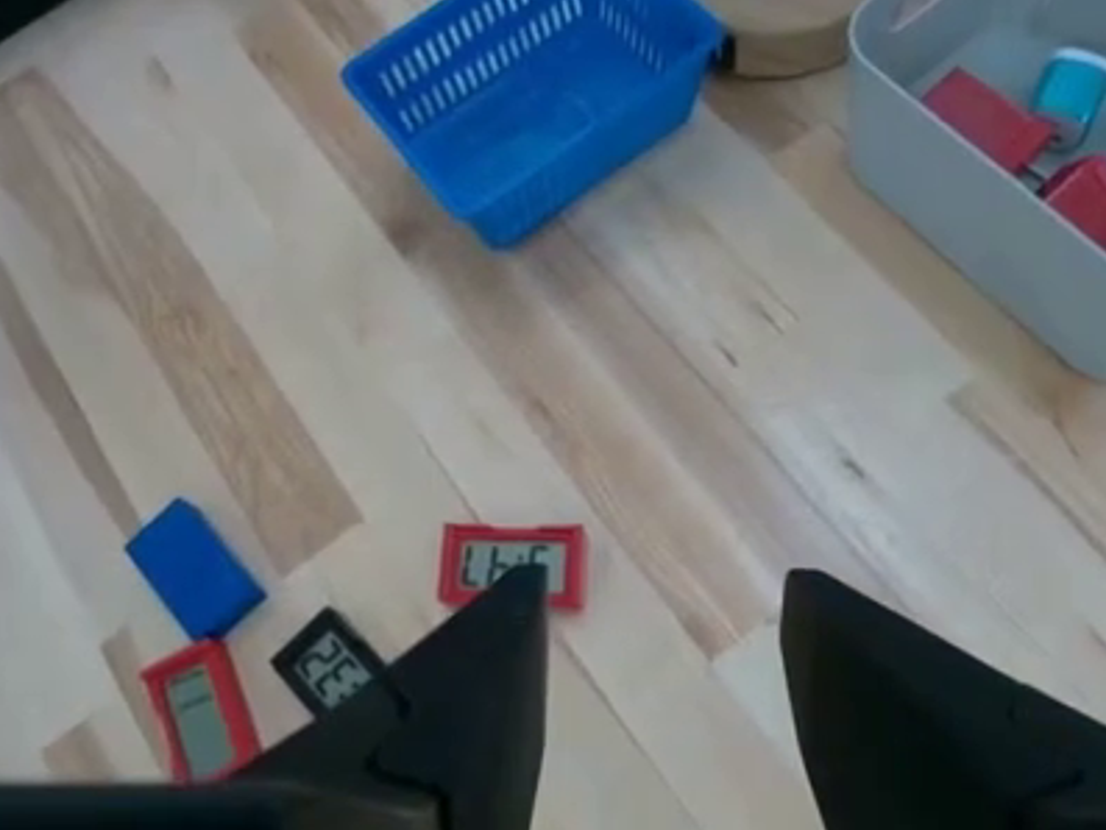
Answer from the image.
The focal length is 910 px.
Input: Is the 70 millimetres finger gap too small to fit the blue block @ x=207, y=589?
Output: no
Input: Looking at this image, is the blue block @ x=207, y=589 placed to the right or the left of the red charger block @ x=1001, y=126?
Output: left
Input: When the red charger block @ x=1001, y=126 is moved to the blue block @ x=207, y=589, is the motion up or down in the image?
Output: down
